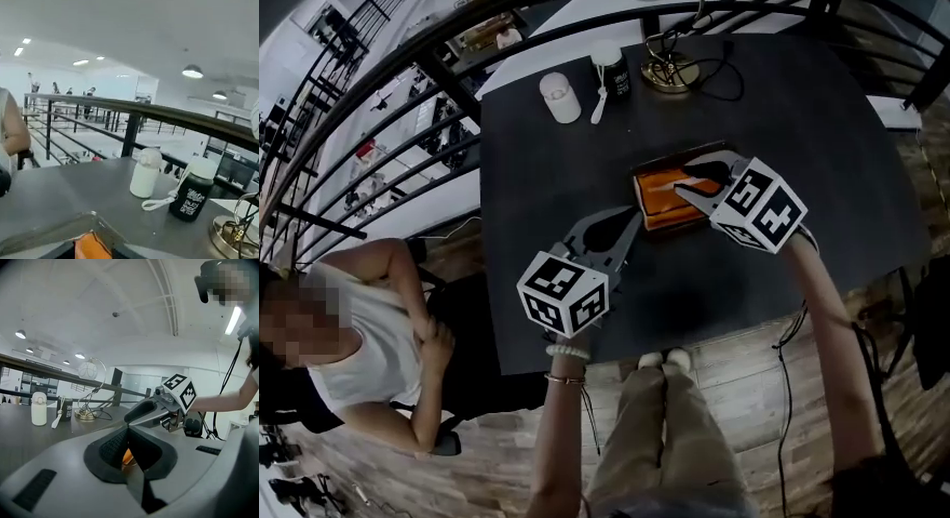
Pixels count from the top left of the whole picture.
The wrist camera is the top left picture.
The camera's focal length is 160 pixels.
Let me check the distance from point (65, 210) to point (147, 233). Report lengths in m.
0.19 metres.
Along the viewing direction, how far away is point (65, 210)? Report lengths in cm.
29 centimetres.
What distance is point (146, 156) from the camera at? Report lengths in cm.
41 centimetres.
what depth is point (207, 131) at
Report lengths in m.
0.66 metres.
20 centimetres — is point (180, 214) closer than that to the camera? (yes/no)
No.
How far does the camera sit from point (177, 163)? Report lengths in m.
0.78 metres.
